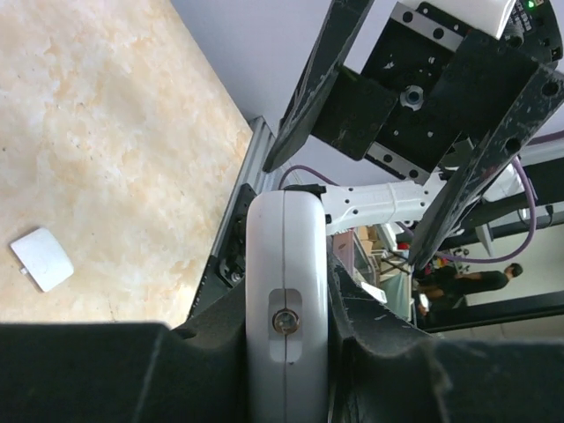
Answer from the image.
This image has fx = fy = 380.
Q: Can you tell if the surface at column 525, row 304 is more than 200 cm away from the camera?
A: Yes.
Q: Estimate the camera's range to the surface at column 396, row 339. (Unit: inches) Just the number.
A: 3.0
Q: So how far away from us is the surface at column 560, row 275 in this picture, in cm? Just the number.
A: 375.1
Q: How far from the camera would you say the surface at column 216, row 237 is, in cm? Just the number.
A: 57.4
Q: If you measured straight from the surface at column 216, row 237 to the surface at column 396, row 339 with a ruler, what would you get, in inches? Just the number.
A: 20.1
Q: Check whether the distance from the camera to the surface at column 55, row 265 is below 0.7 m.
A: Yes.
